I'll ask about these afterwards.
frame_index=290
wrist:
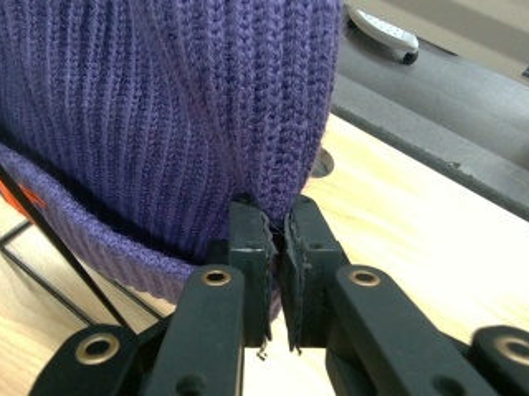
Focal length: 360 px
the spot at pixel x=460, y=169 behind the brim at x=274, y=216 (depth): 125.6 cm.
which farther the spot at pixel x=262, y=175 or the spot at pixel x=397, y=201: The spot at pixel x=397, y=201.
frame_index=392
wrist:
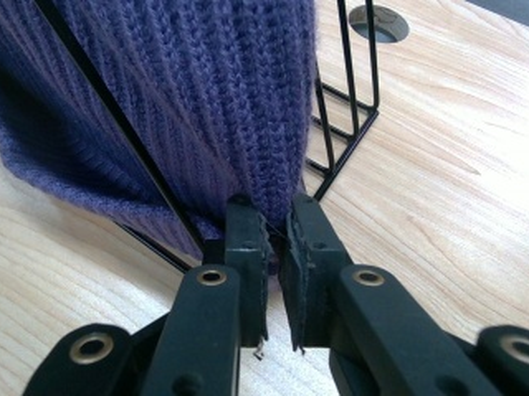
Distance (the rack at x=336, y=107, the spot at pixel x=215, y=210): 14.4 cm.
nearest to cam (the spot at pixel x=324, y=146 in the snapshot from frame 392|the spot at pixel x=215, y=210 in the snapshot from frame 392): The spot at pixel x=215, y=210 in the snapshot from frame 392.
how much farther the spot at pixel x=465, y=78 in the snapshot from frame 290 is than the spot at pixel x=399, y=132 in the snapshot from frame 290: 33.2 cm.
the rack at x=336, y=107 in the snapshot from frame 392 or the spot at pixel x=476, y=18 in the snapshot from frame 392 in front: The rack at x=336, y=107 in the snapshot from frame 392.
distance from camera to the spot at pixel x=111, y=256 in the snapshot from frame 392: 17.3 cm.
